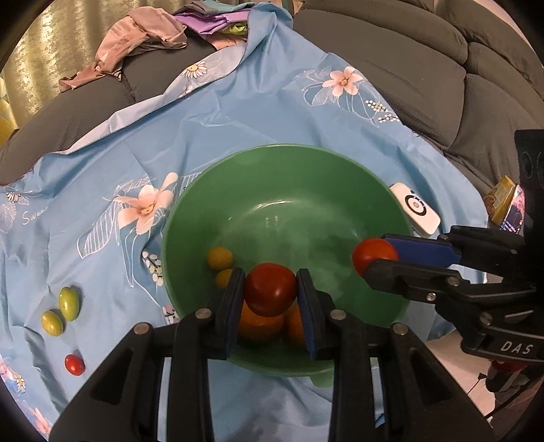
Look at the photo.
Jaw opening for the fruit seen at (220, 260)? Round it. 3 cm.
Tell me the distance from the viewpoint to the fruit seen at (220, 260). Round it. 20 cm.
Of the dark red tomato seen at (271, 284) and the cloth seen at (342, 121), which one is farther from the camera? The cloth.
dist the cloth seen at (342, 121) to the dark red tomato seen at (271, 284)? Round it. 44 cm.
